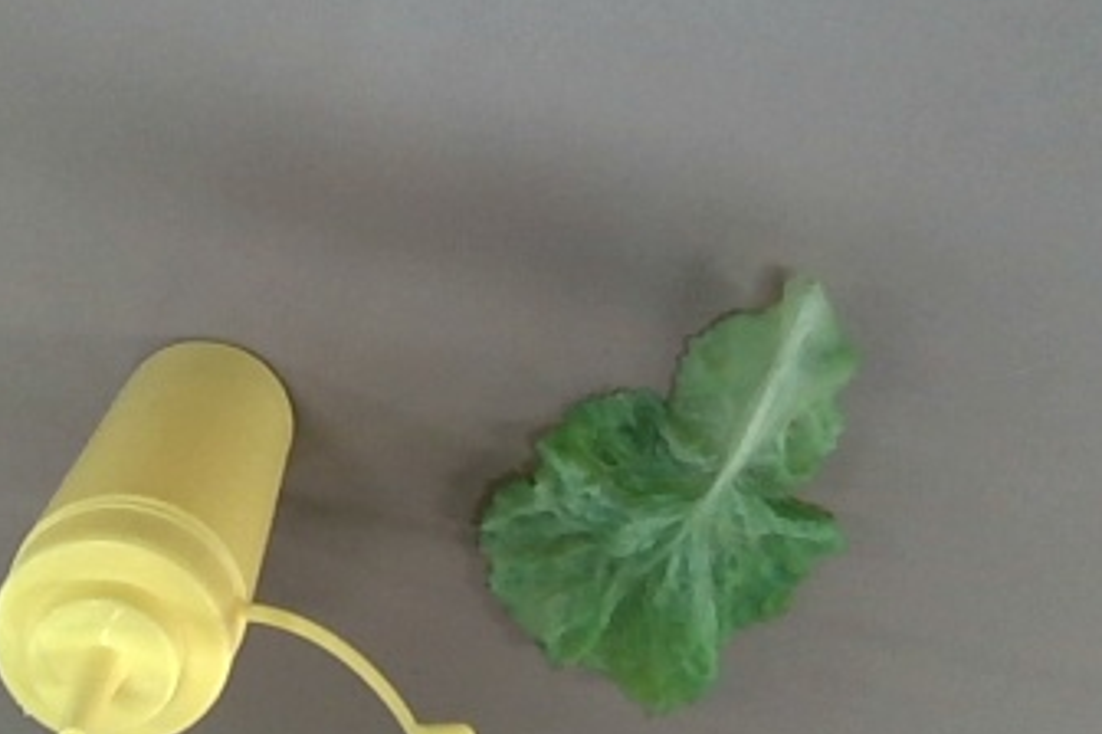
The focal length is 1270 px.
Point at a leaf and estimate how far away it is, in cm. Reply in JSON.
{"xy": [657, 532], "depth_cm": 45.8}
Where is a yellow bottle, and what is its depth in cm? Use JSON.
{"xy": [126, 607], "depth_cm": 31.0}
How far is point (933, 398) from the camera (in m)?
0.46
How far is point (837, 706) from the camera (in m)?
0.50
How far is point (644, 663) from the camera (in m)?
0.48
